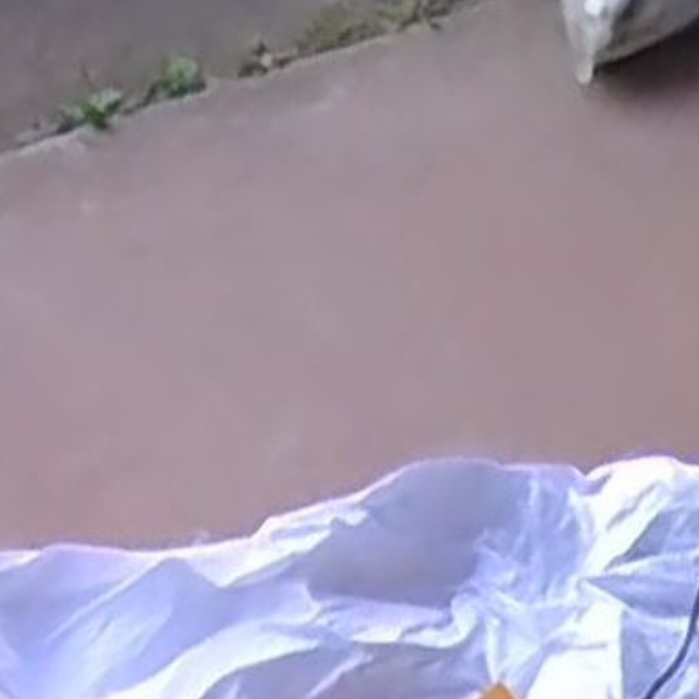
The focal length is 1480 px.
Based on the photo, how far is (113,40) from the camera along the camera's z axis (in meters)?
1.584

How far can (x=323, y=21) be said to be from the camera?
1728 mm

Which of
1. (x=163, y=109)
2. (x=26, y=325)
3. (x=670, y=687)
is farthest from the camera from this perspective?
(x=163, y=109)

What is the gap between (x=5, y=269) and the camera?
1.298m

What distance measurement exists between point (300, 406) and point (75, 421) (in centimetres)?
19.1

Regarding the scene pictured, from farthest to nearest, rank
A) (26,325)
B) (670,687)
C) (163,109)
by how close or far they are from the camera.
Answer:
(163,109) > (26,325) > (670,687)

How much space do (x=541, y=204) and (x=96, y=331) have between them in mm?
469

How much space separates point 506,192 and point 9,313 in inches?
19.87

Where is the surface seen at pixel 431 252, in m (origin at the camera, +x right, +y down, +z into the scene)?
(0.075, -0.088, 1.356)

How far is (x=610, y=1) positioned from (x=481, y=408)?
0.549m

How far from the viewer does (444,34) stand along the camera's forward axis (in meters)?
1.713

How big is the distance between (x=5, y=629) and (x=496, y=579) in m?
0.342

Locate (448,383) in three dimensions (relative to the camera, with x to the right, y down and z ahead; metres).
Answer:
(0.083, 0.029, 1.253)

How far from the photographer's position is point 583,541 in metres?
1.070

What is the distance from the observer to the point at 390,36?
5.582ft

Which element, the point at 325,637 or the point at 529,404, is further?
the point at 529,404

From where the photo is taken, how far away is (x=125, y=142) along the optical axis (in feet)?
4.846

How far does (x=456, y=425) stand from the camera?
1231 millimetres

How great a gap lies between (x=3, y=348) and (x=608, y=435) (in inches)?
19.86

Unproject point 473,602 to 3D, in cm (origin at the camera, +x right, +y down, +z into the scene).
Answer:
(8.4, 17.2, 100.7)

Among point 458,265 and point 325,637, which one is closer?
point 325,637

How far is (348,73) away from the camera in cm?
161.4

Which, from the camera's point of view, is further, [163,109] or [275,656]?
[163,109]
